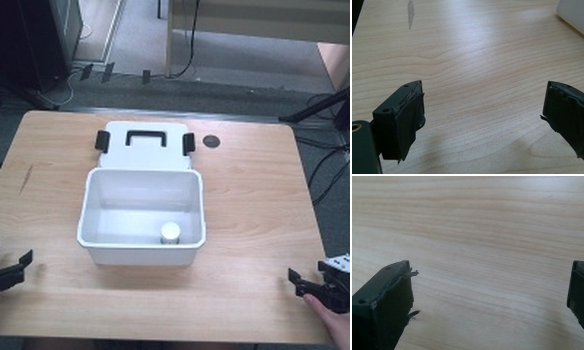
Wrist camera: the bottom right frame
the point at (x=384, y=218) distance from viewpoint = 6 in
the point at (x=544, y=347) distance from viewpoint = 4 in
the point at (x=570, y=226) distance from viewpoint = 5 in
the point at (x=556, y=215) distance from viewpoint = 5 in
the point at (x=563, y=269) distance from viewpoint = 5 in
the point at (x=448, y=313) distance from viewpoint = 5 in
